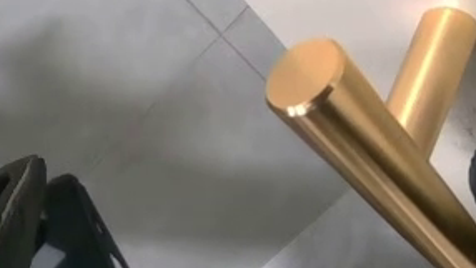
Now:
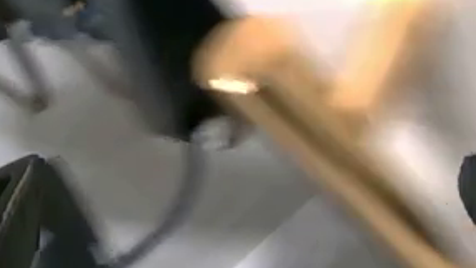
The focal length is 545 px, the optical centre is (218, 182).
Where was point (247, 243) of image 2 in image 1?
[260, 256]
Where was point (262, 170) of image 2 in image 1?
[277, 182]
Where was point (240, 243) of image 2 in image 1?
[254, 257]
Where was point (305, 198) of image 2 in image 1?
[323, 208]
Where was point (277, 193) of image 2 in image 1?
[291, 206]
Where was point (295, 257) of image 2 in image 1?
out of view
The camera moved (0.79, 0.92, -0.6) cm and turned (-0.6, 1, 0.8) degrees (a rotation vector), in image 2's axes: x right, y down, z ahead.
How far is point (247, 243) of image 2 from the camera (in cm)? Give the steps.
In image 1: (260, 256)
Lens distortion: small
With the camera's turn undone = (260, 256) rotated by (0.6, -1, -0.8) degrees = (251, 250)
Parallax in y = 250 - 243 = 7 px, too small to triangulate
Depth ~ 96.3 cm
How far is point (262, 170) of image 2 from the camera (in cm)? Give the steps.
In image 1: (277, 182)
Lens distortion: small
With the camera's turn undone = (277, 182) rotated by (0.6, -1, -0.8) degrees = (267, 176)
Parallax in y = 176 - 170 = 6 px, too small to triangulate
Depth ~ 85.1 cm
